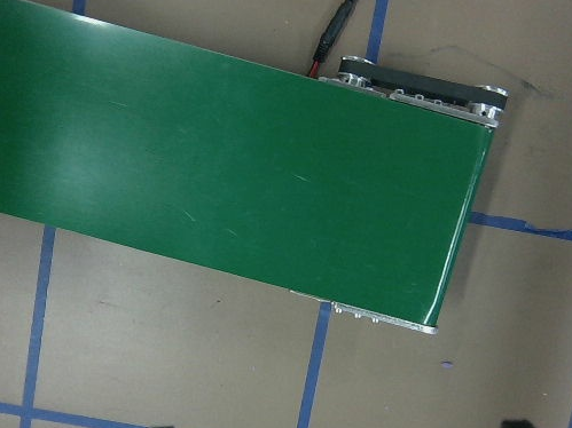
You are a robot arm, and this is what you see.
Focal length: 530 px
**How far does point (274,78) lie from the point of view of this shot, in centimetres? Answer in JSON.**
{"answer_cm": 37.5}

**How far does point (111,314) lie from the point of view of this shot, in centimetres? Answer in JSON.**
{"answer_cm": 46.2}

**How far does point (563,300) lie from the point of view of this shot, in centimetres? Answer in JSON.**
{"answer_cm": 44.7}

**How far does point (18,62) lie from the point of view of this shot, in centimetres? Answer in JSON.**
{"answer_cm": 38.2}

**How far does point (208,287) lie from the point of view of this shot, in centimetres? Answer in JSON.**
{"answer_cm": 45.7}

